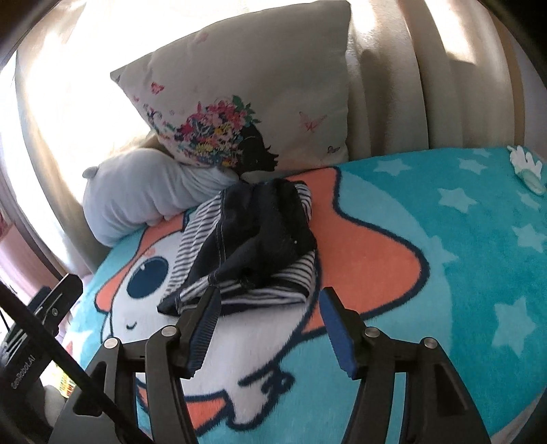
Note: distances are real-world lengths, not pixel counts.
What's the spatial distance between point (x=446, y=293) and point (x=239, y=60)?
=> 31.5 cm.
Camera-to-point (x=175, y=310) range?
=> 20.0 cm.
Could you check if point (x=446, y=293) is closer to the camera than 26 cm? Yes or no?
=> Yes.
